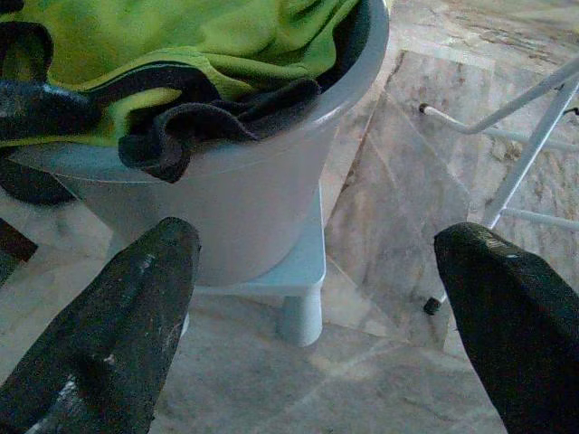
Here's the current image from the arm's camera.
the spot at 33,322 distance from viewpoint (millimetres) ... 699
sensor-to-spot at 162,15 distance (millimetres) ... 210
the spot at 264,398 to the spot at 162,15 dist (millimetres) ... 623
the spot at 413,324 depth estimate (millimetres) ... 730
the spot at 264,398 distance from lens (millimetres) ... 647
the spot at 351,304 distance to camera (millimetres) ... 745
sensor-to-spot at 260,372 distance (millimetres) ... 668
